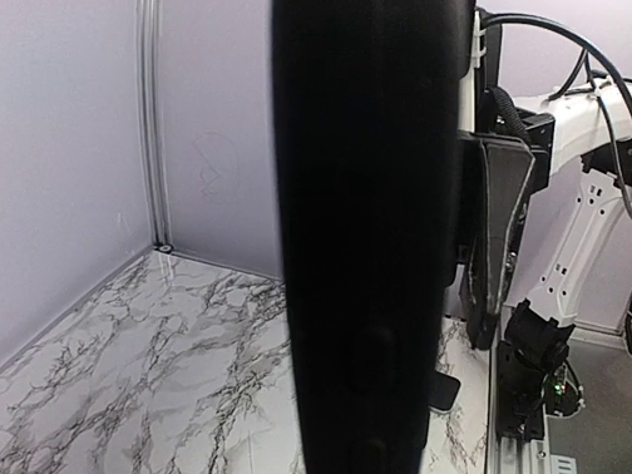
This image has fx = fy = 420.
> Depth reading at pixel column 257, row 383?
0.560m
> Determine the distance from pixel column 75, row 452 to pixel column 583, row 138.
0.653m
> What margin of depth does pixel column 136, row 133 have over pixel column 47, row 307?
0.165m
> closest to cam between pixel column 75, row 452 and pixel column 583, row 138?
pixel column 583, row 138
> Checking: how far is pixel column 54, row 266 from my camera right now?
0.661m
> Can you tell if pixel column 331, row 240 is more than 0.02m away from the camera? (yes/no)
yes
